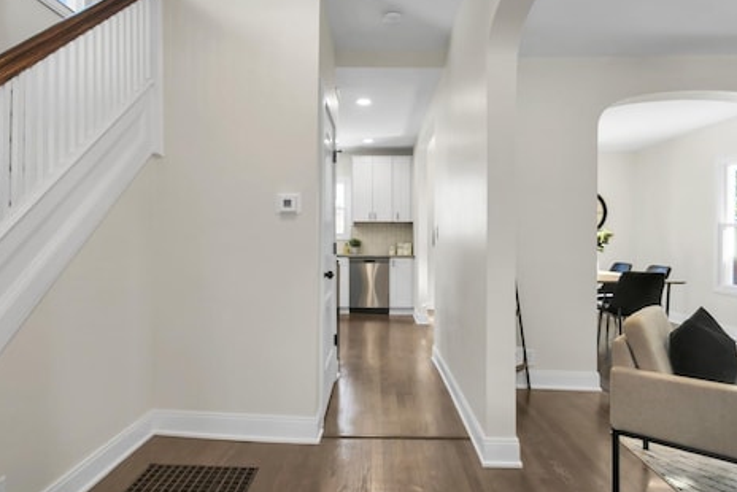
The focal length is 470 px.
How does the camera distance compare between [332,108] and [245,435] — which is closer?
[245,435]

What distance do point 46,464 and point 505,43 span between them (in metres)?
2.86

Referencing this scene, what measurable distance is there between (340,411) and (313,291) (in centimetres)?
98

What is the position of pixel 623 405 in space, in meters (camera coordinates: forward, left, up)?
(2.28, -1.20, -0.75)

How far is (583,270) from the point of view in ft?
12.7

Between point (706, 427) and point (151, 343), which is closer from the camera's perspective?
point (706, 427)

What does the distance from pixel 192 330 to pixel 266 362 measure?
0.48 meters

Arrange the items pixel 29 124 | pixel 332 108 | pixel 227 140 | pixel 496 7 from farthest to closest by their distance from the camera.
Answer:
pixel 332 108 → pixel 227 140 → pixel 496 7 → pixel 29 124

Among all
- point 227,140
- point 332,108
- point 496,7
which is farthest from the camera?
point 332,108

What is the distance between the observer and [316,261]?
2.78 meters

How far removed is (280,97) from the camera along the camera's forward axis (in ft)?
8.93

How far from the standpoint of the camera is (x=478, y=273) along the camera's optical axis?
8.96 feet

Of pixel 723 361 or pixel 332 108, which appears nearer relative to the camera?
pixel 723 361

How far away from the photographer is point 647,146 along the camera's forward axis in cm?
750

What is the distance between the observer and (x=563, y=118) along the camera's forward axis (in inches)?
150

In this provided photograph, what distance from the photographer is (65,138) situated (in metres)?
2.05

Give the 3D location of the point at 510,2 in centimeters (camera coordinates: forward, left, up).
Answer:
(213, -67, 115)

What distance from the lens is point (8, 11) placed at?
278 cm

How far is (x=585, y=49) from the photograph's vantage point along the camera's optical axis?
3.66 metres

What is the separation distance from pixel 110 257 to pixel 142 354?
2.12ft

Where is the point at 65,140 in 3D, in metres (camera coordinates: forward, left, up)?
(2.05, 1.36, 0.48)

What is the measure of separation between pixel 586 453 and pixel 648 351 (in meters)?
0.78

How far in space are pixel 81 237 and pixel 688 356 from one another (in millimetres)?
2919
